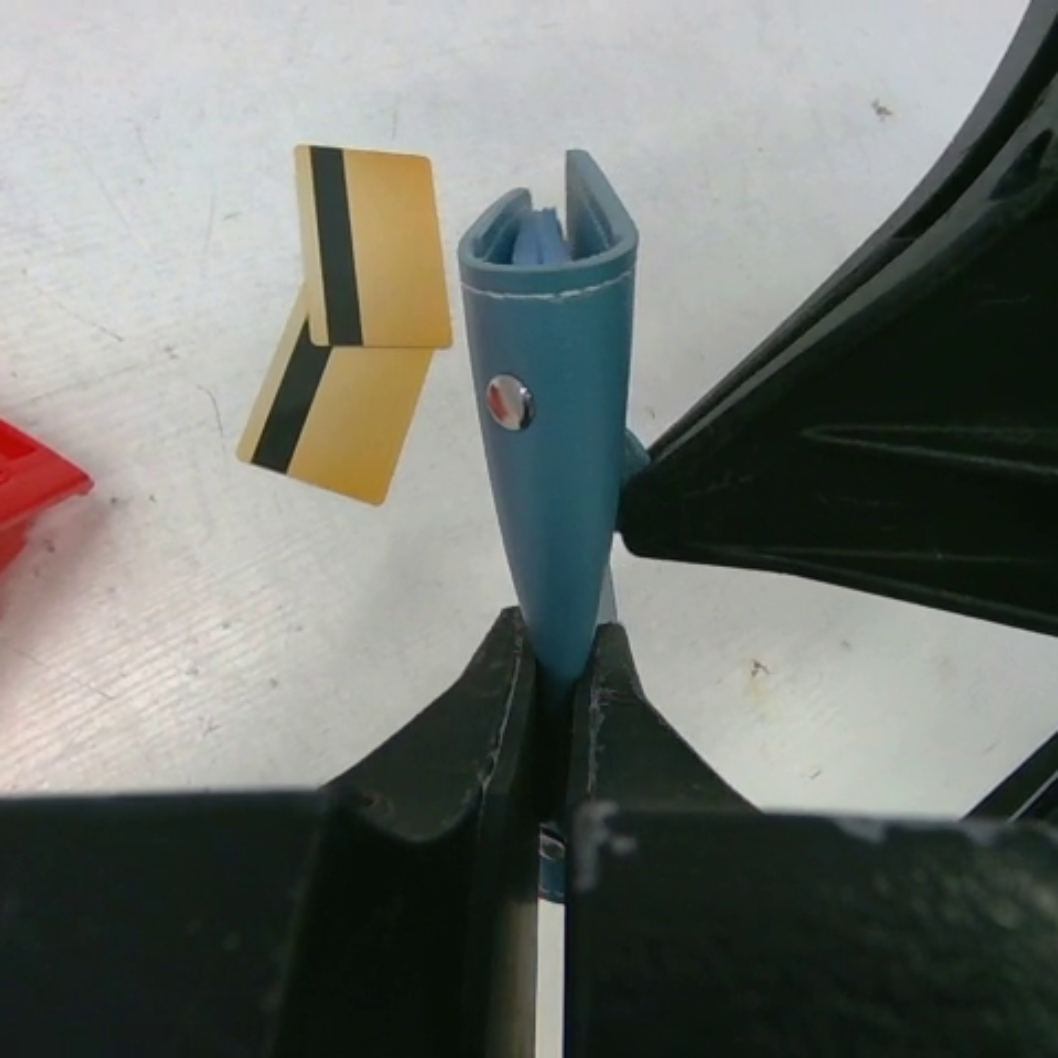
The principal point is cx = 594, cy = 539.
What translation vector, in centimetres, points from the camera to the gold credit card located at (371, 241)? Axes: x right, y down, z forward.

-8.8, -11.7, 33.9

